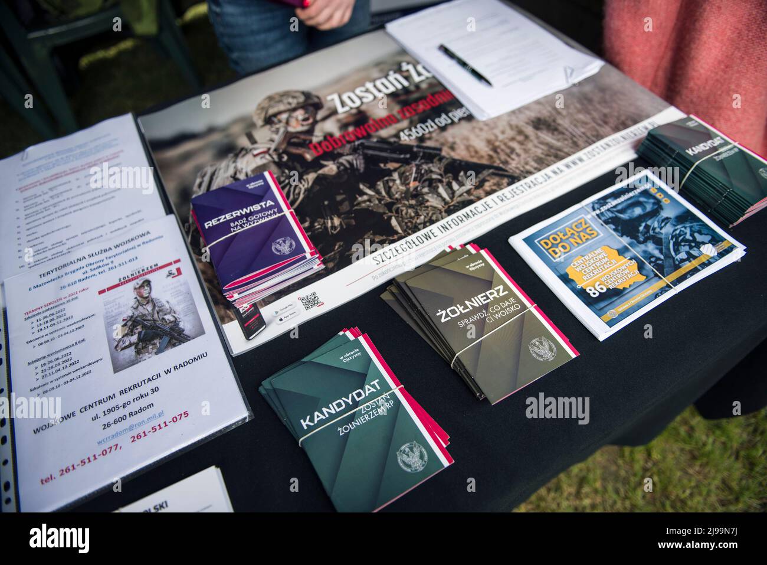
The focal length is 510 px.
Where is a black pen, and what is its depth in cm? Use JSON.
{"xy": [464, 64], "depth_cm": 78.7}
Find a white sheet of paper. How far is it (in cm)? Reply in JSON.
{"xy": [187, 496], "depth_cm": 50.0}
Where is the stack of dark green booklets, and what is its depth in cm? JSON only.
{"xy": [479, 322], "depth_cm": 55.8}
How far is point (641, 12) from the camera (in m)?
0.770
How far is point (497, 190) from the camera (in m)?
0.673
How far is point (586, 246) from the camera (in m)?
0.606
